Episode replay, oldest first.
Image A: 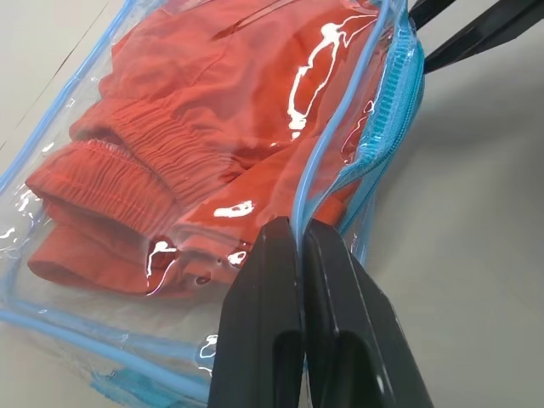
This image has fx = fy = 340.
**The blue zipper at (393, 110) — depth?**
117 mm

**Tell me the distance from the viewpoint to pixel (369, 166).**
109 mm

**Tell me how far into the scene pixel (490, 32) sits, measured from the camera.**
139 mm

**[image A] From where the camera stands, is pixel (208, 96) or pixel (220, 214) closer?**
pixel (220, 214)

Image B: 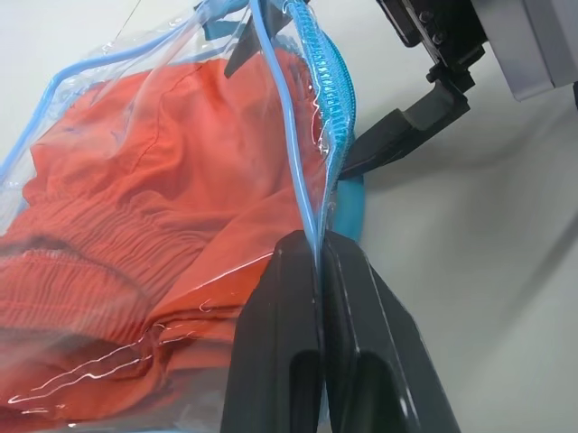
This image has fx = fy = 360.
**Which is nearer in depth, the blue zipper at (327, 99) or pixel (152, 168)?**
the blue zipper at (327, 99)

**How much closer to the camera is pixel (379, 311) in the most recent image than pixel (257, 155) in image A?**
86 mm

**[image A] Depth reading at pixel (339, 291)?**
65 mm

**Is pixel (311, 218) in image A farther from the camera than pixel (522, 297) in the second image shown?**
no

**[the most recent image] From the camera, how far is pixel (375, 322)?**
62 mm

